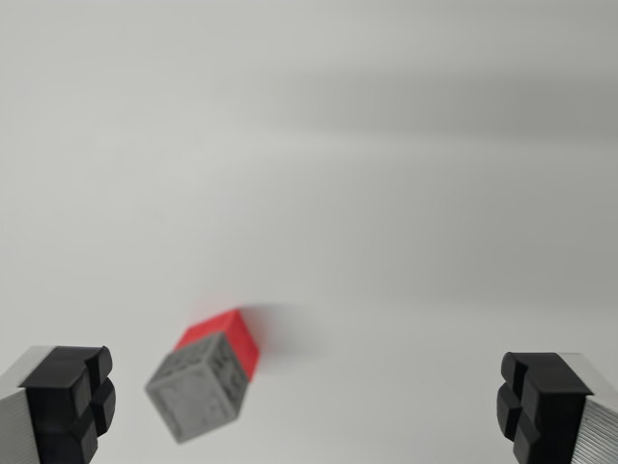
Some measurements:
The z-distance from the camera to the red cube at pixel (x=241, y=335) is 45.1 centimetres.
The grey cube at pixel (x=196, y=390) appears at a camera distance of 37.1 centimetres.
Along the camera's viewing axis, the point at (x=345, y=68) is 41.4 centimetres out.
